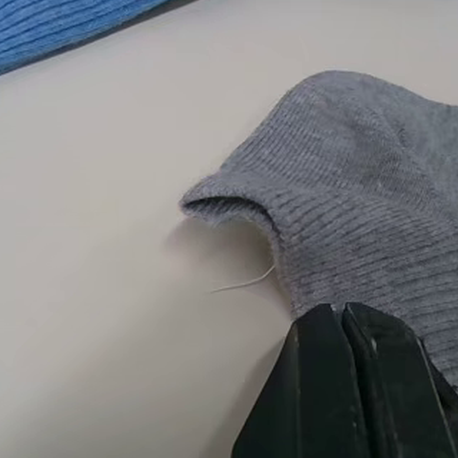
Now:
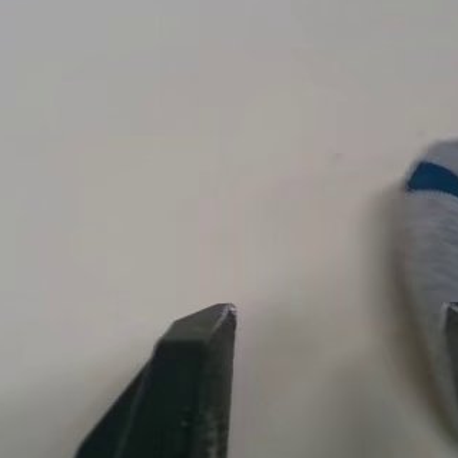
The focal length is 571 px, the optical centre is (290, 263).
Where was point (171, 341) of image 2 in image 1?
on the gripper
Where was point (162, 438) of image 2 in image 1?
on the gripper
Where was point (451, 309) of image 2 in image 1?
on the gripper
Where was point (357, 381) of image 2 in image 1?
out of view
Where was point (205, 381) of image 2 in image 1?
on the gripper
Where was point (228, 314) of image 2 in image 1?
on the gripper
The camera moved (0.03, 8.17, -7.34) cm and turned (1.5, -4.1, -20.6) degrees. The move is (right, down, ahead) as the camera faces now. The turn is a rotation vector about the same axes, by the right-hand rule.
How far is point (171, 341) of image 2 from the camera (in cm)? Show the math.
In image 1: it moves with the camera, so can't triangulate
Depth ≈ 7.6 cm
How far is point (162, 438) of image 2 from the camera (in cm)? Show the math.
In image 1: it moves with the camera, so can't triangulate
Depth ≈ 6.2 cm
